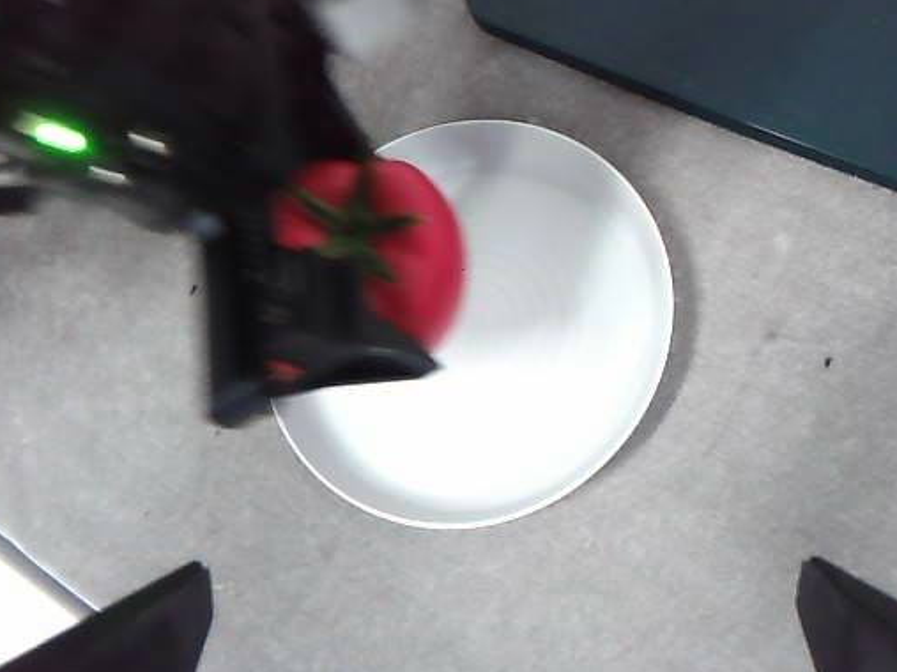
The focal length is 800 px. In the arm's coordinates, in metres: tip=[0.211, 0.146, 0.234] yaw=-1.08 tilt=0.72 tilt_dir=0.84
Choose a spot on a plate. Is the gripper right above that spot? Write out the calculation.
Plate: pixel (551, 356)
Going straight down, the gripper lands at: (652, 622)
Error right in the image ~ -0.037 m
Error up in the image ~ 0.111 m
Image right, in the arm's axes = (cos(yaw), sin(yaw)) = (cos(-1.08), sin(-1.08)) = (0.471, -0.882)
Image up, in the arm's axes = (-sin(yaw), cos(yaw)) = (0.882, 0.471)
Move = error right * image right + error up * image up = -0.037 * (0.471, -0.882) + 0.111 * (0.882, 0.471) = (0.080, 0.085) m
New position = tip + move = (0.211, 0.146) + (0.080, 0.085) = (0.291, 0.231) m
Distance to move = sqrt(0.080**2 + 0.085**2) = 0.117 m
Lined up (within 0.02 m)? 0.117 >= 0.02, so no
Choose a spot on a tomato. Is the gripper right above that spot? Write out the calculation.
Tomato: pixel (377, 211)
Going straight down, the gripper lands at: (652, 622)
Error right in the image ~ -0.058 m
Error up in the image ~ 0.109 m
Image right, in the arm's axes = (cos(yaw), sin(yaw)) = (cos(-1.08), sin(-1.08)) = (0.471, -0.882)
Image up, in the arm's axes = (-sin(yaw), cos(yaw)) = (0.882, 0.471)
Move = error right * image right + error up * image up = -0.058 * (0.471, -0.882) + 0.109 * (0.882, 0.471) = (0.069, 0.102) m
New position = tip + move = (0.211, 0.146) + (0.069, 0.102) = (0.280, 0.248) m
Distance to move = sqrt(0.069**2 + 0.102**2) = 0.123 m
Lined up (within 0.02 m)? 0.123 >= 0.02, so no
